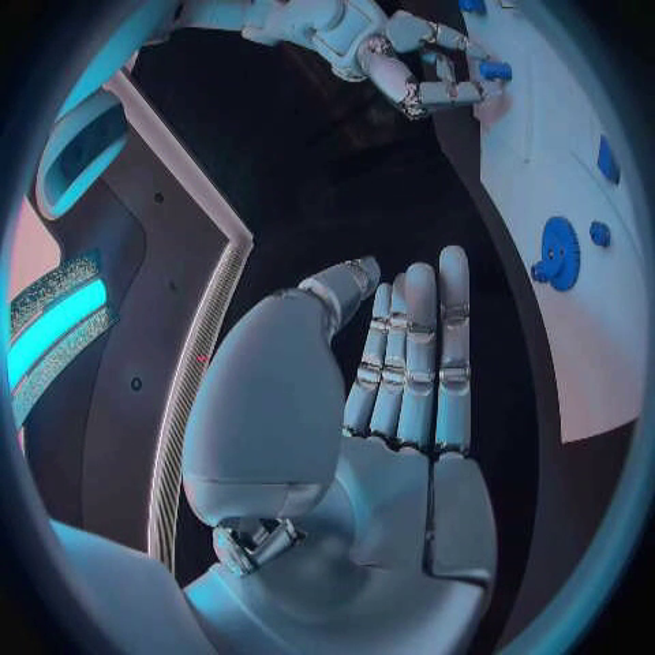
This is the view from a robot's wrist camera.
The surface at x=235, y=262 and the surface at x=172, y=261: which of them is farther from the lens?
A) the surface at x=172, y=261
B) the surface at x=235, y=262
B) the surface at x=235, y=262
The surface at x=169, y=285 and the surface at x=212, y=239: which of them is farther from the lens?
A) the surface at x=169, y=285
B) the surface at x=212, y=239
B) the surface at x=212, y=239
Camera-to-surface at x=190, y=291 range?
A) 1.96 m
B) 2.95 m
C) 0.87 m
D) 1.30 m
D) 1.30 m
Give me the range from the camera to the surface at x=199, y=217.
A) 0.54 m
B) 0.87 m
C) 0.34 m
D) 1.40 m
D) 1.40 m
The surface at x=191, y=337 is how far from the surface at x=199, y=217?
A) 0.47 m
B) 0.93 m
B) 0.93 m
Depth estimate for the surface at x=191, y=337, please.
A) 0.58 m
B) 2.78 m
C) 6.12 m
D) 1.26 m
D) 1.26 m
